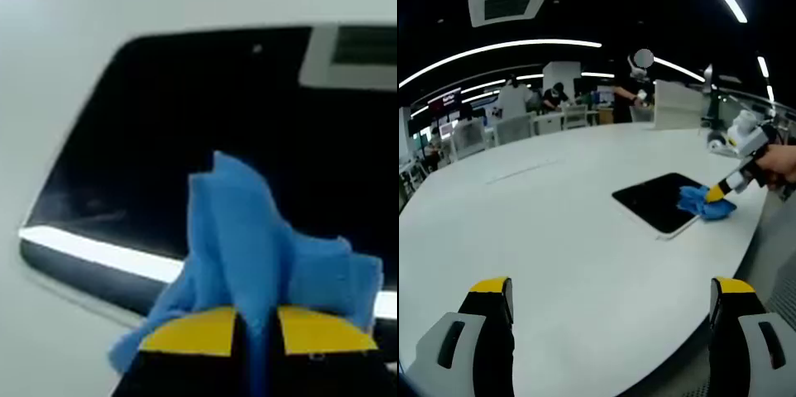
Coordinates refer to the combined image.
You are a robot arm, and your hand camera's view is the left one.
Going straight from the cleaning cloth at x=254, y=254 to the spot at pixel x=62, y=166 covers 5.5 in.
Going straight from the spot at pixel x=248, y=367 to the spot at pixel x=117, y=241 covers 3.8 in.
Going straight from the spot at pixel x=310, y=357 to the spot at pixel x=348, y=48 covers 5.8 in.
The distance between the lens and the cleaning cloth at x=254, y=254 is 4.7 in.
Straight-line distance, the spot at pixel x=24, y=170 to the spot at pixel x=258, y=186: 6.8 in.
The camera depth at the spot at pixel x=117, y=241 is 7.0 in.
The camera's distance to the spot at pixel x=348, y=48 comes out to 6.8 in.
